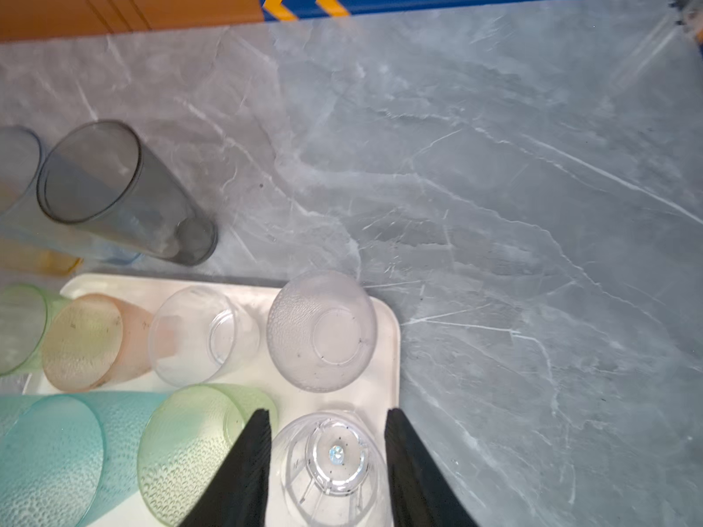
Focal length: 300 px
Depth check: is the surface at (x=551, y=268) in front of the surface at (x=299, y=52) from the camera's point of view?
yep
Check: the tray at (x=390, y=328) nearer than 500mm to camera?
yep
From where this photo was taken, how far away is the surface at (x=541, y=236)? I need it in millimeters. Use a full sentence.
Along the camera's viewing axis, the surface at (x=541, y=236) is 315mm out.
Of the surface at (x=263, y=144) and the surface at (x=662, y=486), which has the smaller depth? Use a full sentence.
Of the surface at (x=263, y=144) and the surface at (x=662, y=486), the lower depth value goes to the surface at (x=662, y=486).
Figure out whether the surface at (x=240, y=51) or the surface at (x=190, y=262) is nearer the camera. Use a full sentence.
Checking the surface at (x=190, y=262) against the surface at (x=240, y=51), the one with less depth is the surface at (x=190, y=262).
